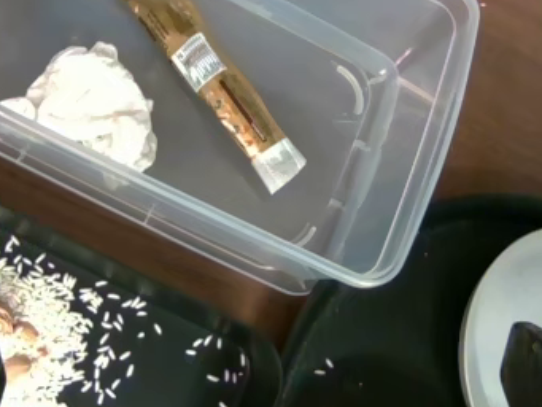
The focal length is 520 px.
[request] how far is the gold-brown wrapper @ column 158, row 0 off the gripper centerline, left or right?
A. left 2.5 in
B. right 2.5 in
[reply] A
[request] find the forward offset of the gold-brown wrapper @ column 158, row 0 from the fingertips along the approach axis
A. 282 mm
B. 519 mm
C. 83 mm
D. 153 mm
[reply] A
